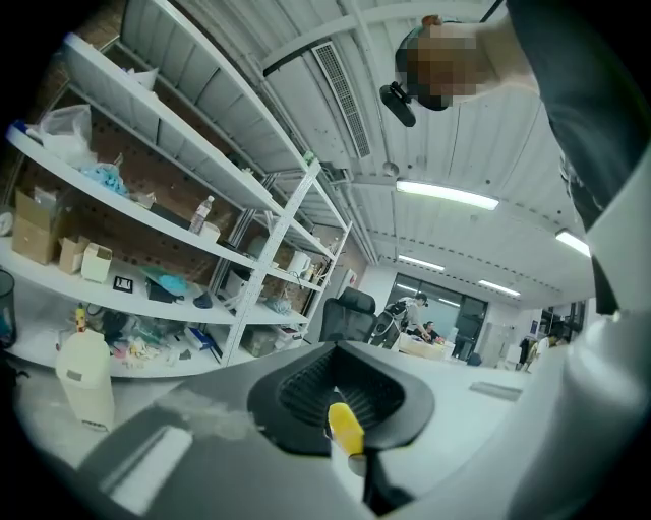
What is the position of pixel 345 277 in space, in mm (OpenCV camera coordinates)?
(266, 259, 2520)

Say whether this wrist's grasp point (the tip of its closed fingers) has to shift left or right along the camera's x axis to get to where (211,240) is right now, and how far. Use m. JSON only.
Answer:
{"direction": "left", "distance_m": 0.636}

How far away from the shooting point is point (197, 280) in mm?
1147

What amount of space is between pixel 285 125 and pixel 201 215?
1.53 m

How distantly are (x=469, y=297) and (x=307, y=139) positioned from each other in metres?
5.89

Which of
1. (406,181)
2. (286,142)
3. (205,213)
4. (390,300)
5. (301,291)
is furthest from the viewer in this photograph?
(390,300)

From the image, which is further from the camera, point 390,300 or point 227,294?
point 390,300

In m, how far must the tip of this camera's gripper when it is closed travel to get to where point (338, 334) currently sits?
1.19

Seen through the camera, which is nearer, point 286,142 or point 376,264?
point 286,142

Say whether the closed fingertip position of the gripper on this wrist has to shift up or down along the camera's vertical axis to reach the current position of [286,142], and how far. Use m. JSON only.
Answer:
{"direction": "up", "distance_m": 0.851}

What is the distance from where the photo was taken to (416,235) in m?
3.03

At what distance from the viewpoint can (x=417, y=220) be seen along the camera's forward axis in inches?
101.96

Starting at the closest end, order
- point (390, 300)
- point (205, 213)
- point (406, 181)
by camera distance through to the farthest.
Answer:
1. point (205, 213)
2. point (406, 181)
3. point (390, 300)

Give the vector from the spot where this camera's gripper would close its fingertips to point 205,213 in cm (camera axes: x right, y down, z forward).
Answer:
(-68.0, -31.9, 57.5)

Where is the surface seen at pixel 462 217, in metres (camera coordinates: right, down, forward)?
(2.112, -0.709, 1.939)

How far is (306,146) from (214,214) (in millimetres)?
1284

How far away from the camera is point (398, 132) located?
4.230 feet

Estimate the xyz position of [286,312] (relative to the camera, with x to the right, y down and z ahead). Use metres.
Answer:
(-0.437, 0.512, 1.489)

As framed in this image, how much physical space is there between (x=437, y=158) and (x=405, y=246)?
7.302 ft

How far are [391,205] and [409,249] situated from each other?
1.32 m

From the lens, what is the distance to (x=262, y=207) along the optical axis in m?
1.05

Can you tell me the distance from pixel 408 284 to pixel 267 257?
480.3cm

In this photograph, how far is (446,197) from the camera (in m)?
1.39

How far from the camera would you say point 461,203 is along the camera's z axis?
5.647 feet

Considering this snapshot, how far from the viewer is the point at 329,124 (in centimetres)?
124.3

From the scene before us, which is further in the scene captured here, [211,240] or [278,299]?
[278,299]

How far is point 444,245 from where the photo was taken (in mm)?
2842
